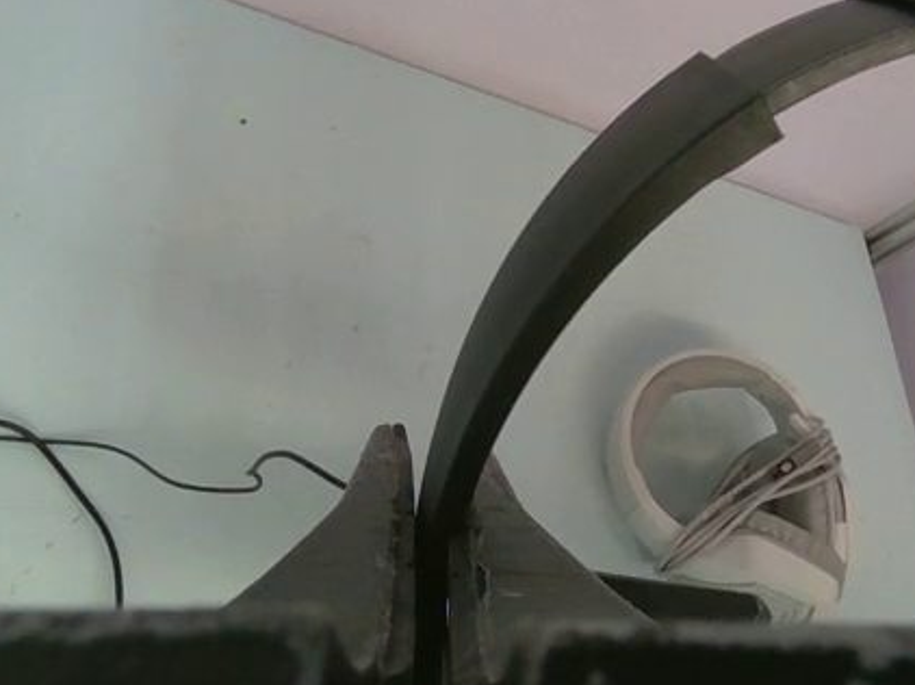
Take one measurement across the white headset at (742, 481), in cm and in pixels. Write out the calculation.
True span ≈ 18.0 cm
Edge pixels: (613, 424), (847, 527)
Span in pixels = √((847 − 613)² + (527 − 424)²) = 256 px
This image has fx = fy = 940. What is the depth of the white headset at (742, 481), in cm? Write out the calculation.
Distance from the camera = focal length × true span / span in pixels = 940 × 18.0 / 256 = 66.1 cm
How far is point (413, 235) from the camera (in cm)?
68.1
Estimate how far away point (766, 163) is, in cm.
88.9
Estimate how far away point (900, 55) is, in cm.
8.7
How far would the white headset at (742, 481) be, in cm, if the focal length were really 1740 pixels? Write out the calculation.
Distance from the camera = focal length × true span / span in pixels = 1740 × 18.0 / 256 = 122.3 cm
